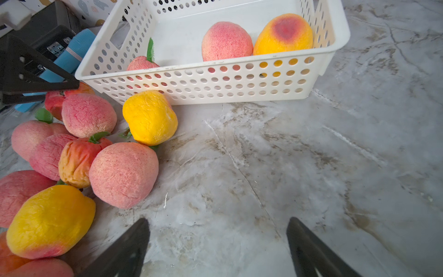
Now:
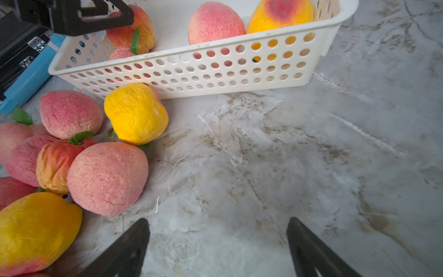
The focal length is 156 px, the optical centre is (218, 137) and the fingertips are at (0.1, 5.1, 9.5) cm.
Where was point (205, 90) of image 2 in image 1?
[215, 99]
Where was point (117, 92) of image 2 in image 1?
[135, 98]
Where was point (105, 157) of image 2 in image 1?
[124, 155]
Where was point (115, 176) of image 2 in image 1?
[132, 172]
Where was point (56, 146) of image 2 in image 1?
[78, 144]
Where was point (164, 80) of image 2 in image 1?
[179, 88]
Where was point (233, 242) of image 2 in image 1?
[234, 236]
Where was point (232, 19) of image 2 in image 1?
[240, 35]
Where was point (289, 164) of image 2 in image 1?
[286, 168]
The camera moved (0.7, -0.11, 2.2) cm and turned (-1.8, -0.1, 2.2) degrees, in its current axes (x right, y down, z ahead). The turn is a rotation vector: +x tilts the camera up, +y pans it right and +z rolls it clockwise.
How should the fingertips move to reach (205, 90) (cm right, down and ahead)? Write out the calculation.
Same point in image 1: (215, 99)
Lens distortion: small
Corrected for the turn = (215, 99) rotated by (1.8, 0.1, -2.2) degrees = (214, 94)
Shift in x = 214 - 205 = 9 px, too small to triangulate
Depth: about 20.6 cm
Right of the camera: about -1.7 cm
Down from the camera: about -5.8 cm
From the fingertips = (right, down, depth) - fingertips = (-1.7, -5.8, 20.6) - (0.1, 5.1, 9.5) = (-1.8, -10.9, 11.1) cm
If I closed now, would that point be between the fingertips? no
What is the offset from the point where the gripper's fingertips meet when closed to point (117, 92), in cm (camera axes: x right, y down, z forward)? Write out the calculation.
Same point in image 1: (135, 98)
Lens distortion: small
Corrected for the turn = (135, 98) rotated by (1.8, 0.1, -2.2) degrees = (133, 96)
Shift in x = 133 - 117 = 16 px
Pixels from centre = 133 - 218 = -85 px
Depth = (focal length * move right - pixels from centre * move ahead) / shift = (156 * 0.7 - (-85) * 2.2) / 16 = (109.2 - (-187)) / 16 = 296.2 / 16 = 18.5 cm
Right of the camera: about -12.0 cm
Down from the camera: about -5.0 cm
From the fingertips = (right, down, depth) - fingertips = (-12.0, -5.0, 18.5) - (0.1, 5.1, 9.5) = (-12.1, -10.1, 9.0) cm
If I closed now, would that point be between the fingertips? no
